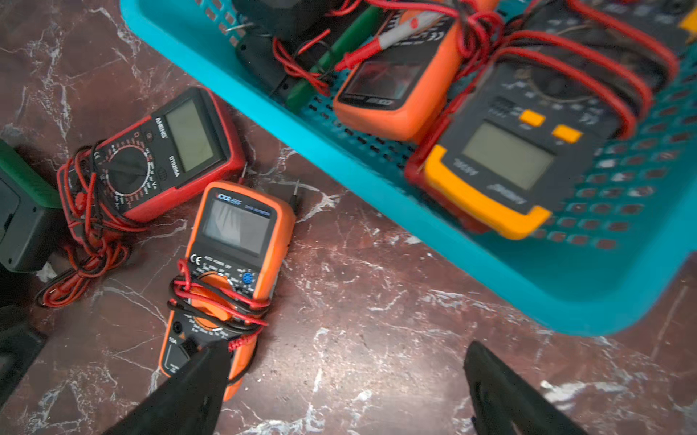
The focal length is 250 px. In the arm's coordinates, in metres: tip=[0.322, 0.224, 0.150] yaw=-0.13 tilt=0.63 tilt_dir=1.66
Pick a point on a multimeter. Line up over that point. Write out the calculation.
Multimeter: pixel (245, 221)
Spot straight below the gripper: (366, 295)
Gap right in the picture ≈ -0.100 m
Gap up in the picture ≈ 0.061 m
Picture right, in the arm's axes = (cos(yaw), sin(yaw)) = (cos(-0.13), sin(-0.13)) = (0.992, -0.130)
Picture up, in the arm's axes = (-sin(yaw), cos(yaw)) = (0.130, 0.992)
Move = gap right × picture right + gap up × picture up = -0.100 × (0.992, -0.130) + 0.061 × (0.130, 0.992) = (-0.091, 0.074) m
Goal = tip + move = (0.322, 0.224) + (-0.091, 0.074) = (0.231, 0.298) m
Length of the move = √((-0.091)² + 0.074²) = 0.117 m
Lined up to begin with (within 0.02 m)? 0.117 ≥ 0.02, so no
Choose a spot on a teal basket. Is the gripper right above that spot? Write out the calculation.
Teal basket: pixel (586, 275)
Spot straight below the gripper: (366, 295)
Gap right in the picture ≈ 0.116 m
Gap up in the picture ≈ 0.027 m
Picture right, in the arm's axes = (cos(yaw), sin(yaw)) = (cos(-0.13), sin(-0.13)) = (0.992, -0.130)
Picture up, in the arm's axes = (-sin(yaw), cos(yaw)) = (0.130, 0.992)
Move = gap right × picture right + gap up × picture up = 0.116 × (0.992, -0.130) + 0.027 × (0.130, 0.992) = (0.119, 0.012) m
Goal = tip + move = (0.322, 0.224) + (0.119, 0.012) = (0.441, 0.236) m
Length of the move = √(0.119² + 0.012²) = 0.120 m
Lined up (within 0.02 m)? 0.120 ≥ 0.02, so no
